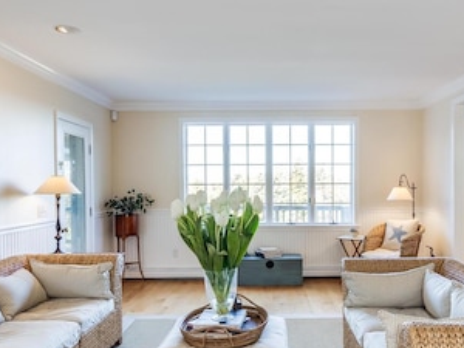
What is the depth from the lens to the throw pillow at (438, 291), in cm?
283.0
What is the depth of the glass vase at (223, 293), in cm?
260.0
